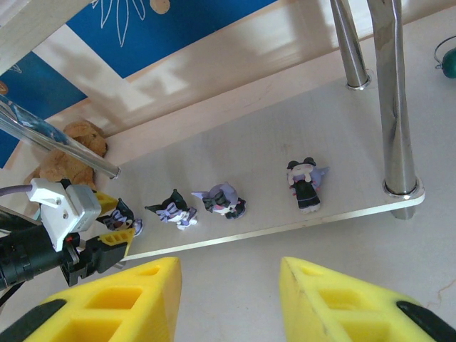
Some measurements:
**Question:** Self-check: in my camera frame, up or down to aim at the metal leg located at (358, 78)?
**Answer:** up

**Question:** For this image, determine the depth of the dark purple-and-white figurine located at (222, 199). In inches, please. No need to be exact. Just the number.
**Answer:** 13

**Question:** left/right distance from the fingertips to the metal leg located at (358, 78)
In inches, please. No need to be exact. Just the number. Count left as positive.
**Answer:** -6

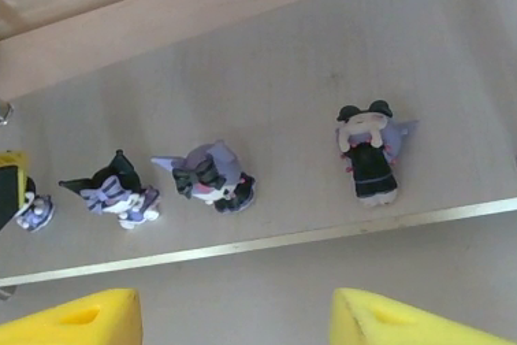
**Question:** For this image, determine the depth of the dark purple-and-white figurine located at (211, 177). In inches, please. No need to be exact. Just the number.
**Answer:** 13

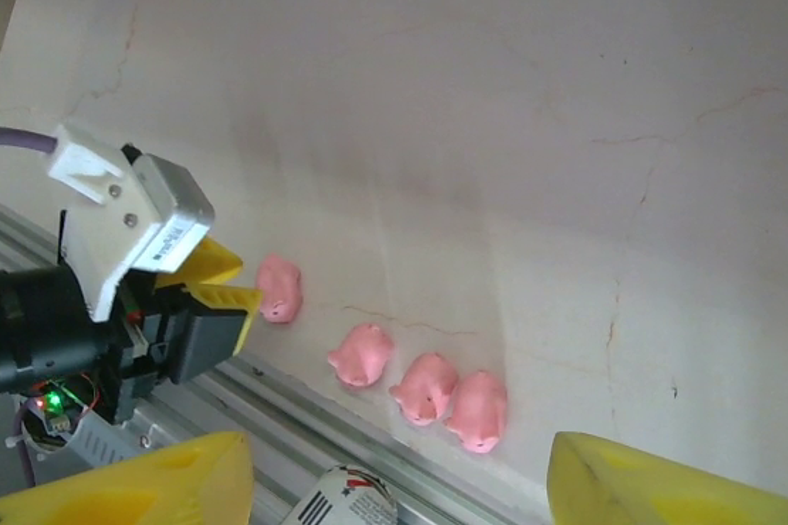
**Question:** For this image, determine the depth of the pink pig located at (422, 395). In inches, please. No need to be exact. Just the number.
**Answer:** 13

